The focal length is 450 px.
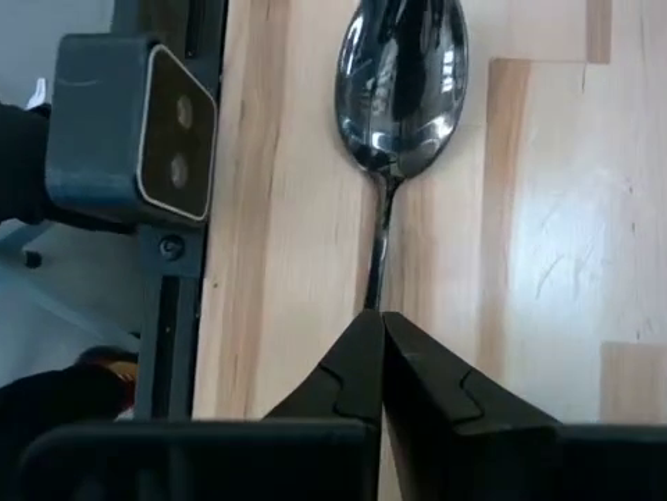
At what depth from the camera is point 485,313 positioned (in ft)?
0.51

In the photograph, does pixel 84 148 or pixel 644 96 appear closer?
pixel 84 148

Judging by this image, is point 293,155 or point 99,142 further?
point 293,155

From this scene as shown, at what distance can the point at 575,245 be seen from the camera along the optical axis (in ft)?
0.52

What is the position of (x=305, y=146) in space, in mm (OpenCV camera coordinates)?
(-10, -37, 163)

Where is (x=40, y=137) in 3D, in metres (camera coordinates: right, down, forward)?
(-0.312, -0.121, 0.486)

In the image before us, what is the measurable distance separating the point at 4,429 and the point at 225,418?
0.48 meters

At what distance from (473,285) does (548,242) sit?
0.03 metres

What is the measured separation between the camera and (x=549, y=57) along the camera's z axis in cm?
16.2

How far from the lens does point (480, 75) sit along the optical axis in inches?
6.39

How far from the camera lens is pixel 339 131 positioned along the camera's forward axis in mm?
153

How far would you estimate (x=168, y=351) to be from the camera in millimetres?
161

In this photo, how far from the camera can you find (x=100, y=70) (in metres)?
0.11

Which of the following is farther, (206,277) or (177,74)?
(206,277)

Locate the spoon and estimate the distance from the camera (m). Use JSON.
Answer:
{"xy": [399, 70], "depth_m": 0.140}

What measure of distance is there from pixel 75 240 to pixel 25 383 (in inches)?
19.07

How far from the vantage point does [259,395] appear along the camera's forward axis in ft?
0.52
